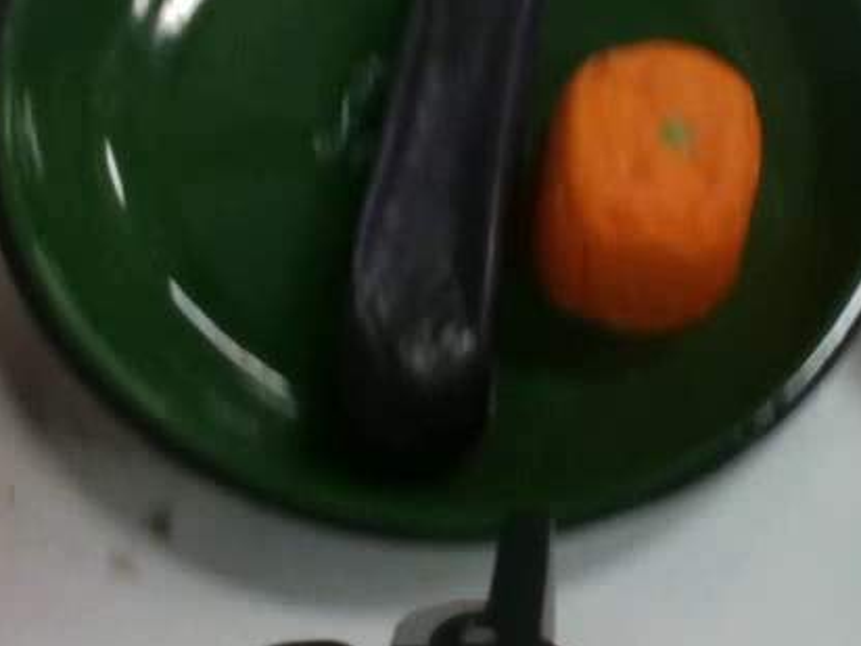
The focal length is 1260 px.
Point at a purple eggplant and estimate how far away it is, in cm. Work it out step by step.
Position in the image: (419, 337)
Opposite edges: (387, 118), (519, 140)
Size in pixels = √((519 − 387)² + (140 − 118)²) = 134 px
Real size ≈ 3.1 cm
Distance from the camera = focal length × real size / size in pixels = 1260 × 3.1 / 134 = 29.1 cm
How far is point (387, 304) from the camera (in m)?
0.280
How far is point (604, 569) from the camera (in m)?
0.302
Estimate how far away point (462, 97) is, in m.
0.300
